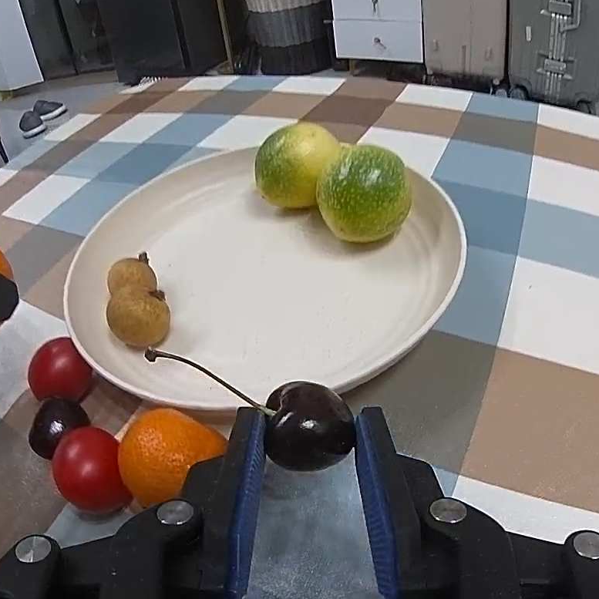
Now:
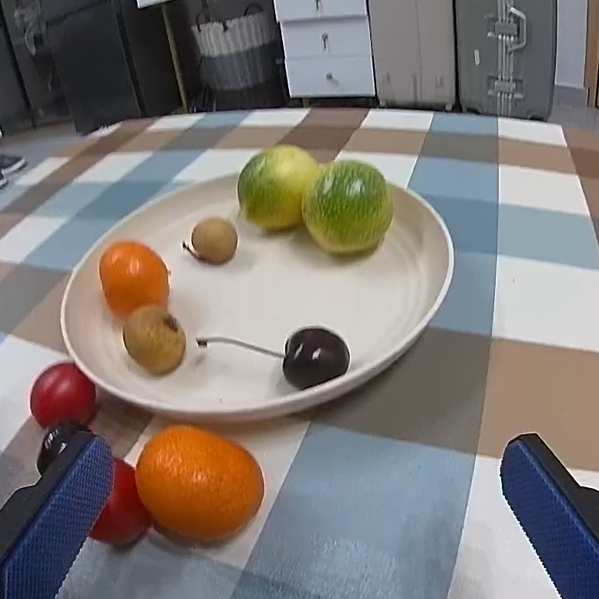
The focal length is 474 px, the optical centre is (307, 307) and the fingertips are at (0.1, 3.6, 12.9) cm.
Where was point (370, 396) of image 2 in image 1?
[361, 399]
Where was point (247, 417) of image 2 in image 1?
[229, 413]
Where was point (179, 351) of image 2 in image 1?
[163, 332]
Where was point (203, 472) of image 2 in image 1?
[181, 451]
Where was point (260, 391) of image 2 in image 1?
[248, 381]
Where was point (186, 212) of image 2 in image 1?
[205, 183]
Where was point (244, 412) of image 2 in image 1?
[227, 409]
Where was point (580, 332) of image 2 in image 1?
[591, 352]
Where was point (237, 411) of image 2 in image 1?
[221, 408]
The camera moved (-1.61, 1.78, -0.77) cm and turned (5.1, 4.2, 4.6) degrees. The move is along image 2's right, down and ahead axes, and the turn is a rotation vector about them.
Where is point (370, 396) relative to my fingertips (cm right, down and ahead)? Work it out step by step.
Match in image 1: (361, 399)
Lens distortion: small
With the camera's turn undone = (361, 399) rotated by (-5.1, -4.2, -4.6) degrees = (336, 440)
Parallax in y = 440 - 396 = 44 px
Pixels from centre = 440 - 307 = 133 px
Depth = (focal length · move down - pixels from centre · move ahead) / parallax = (474 · 1.78 - 133 · (-0.77)) / 44 = (843.72 - (-102.41)) / 44 = 946.13 / 44 = 21.5 cm
Right of the camera = (x - centre x) · depth / focal length = (370 - 307) · 21.5 / 474 = 2.9 cm
Down from the camera = (y - centre y) · depth / focal length = (396 - 307) · 21.5 / 474 = 4.0 cm
From the fingertips = (right, down, depth) - fingertips = (2.9, 4.0, 21.5) - (0.1, 3.6, 12.9) = (2.8, 0.4, 8.6) cm
Between the fingers? no
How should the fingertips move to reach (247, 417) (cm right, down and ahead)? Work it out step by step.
Match in image 1: (229, 413)
Lens distortion: small
With the camera's turn undone = (229, 413) rotated by (-5.1, -4.2, -4.6) degrees = (201, 468)
Parallax in y = 468 - 417 = 51 px
Pixels from centre = 468 - 307 = 161 px
Depth = (focal length · move down - pixels from centre · move ahead) / parallax = (474 · 1.78 - 161 · (-0.77)) / 51 = (843.72 - (-123.97)) / 51 = 967.69 / 51 = 19.0 cm
Right of the camera = (x - centre x) · depth / focal length = (247 - 307) · 19.0 / 474 = -2.4 cm
Down from the camera = (y - centre y) · depth / focal length = (417 - 307) · 19.0 / 474 = 4.4 cm
From the fingertips = (right, down, depth) - fingertips = (-2.4, 4.4, 19.0) - (0.1, 3.6, 12.9) = (-2.5, 0.8, 6.1) cm
Between the fingers? no
